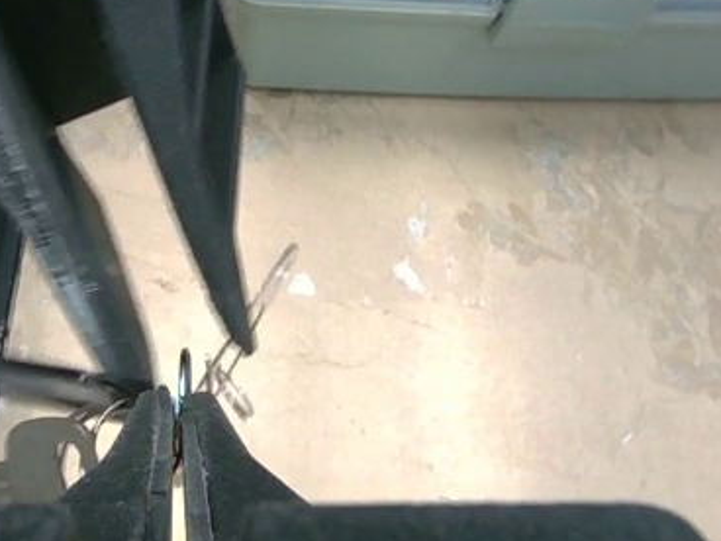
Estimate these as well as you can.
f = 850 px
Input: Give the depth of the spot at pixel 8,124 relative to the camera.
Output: 14.2 centimeters
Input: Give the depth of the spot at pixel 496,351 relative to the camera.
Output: 56.3 centimeters
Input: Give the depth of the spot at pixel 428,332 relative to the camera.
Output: 55.8 centimeters
